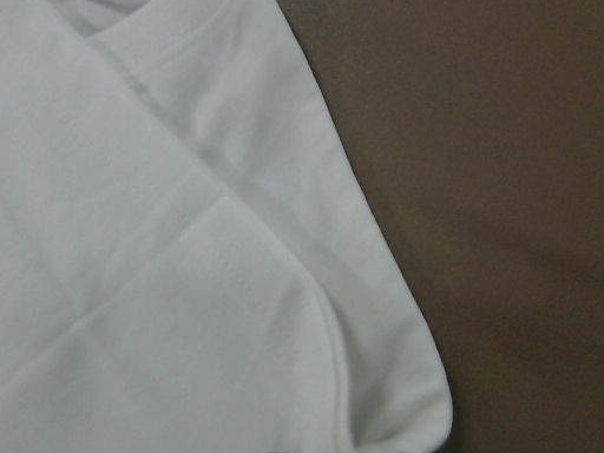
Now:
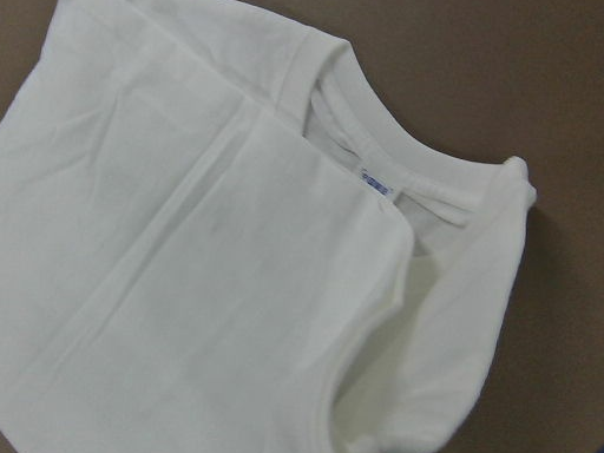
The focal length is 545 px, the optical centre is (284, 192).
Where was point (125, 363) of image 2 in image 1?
out of view
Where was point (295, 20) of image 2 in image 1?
out of view
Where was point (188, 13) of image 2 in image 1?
out of view
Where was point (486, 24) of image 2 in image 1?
out of view
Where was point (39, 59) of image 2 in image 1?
out of view
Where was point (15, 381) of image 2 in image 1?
out of view
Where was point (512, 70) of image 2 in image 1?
out of view
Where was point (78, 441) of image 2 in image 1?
out of view
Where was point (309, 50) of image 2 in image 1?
out of view
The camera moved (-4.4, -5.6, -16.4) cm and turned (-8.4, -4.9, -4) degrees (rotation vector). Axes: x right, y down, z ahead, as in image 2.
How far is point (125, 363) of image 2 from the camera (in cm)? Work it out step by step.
Match in image 1: out of view, so can't triangulate
Estimated depth: about 38.5 cm
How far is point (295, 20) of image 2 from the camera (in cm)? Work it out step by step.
Match in image 1: out of view, so can't triangulate
Estimated depth: about 35.3 cm
